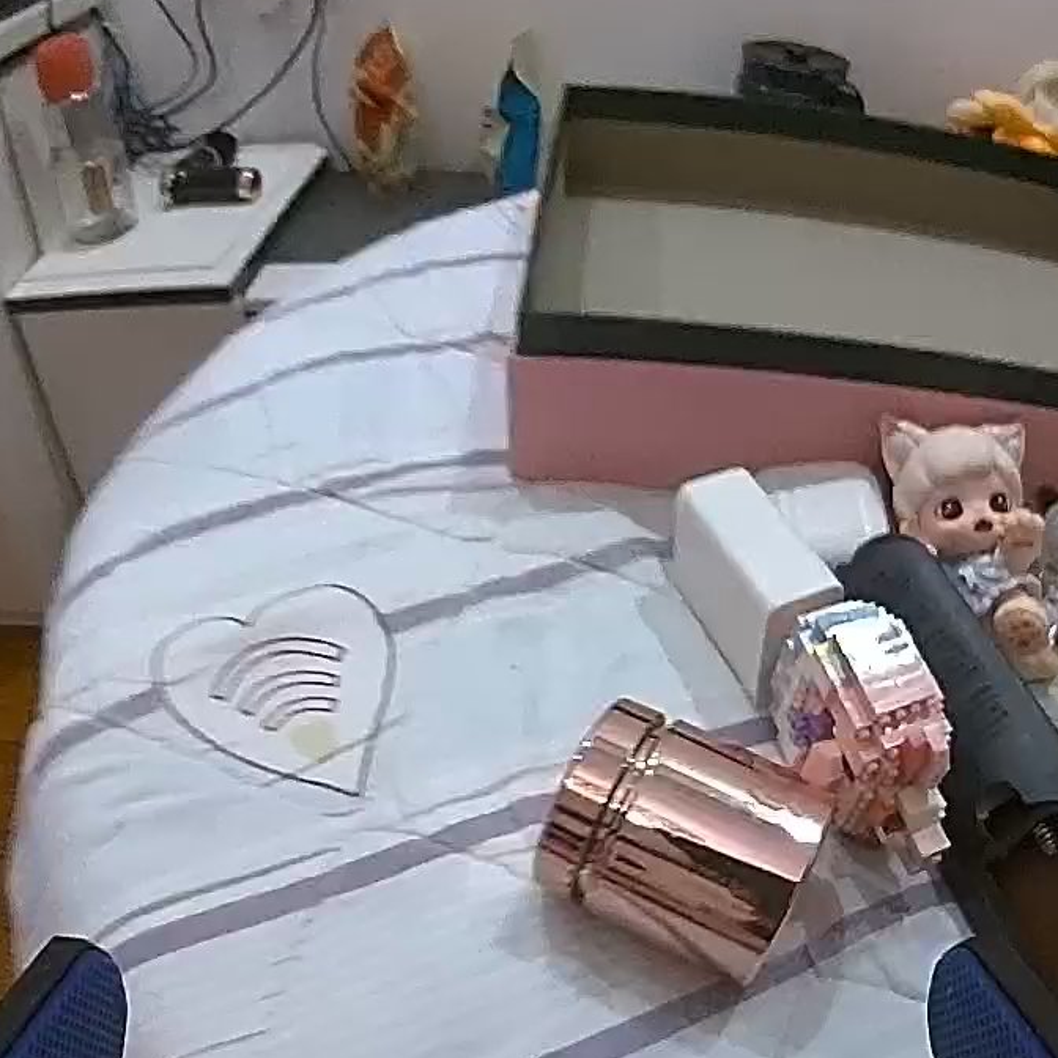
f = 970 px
- How wide do my fingers need to spread to hold the rose-gold canister at (x=677, y=835)? Reply in plain English.
- The rose-gold canister at (x=677, y=835): about 0.05 meters.
- What's the depth to the rose-gold canister at (x=677, y=835)? Reply in plain English.
- 0.18 meters or so.
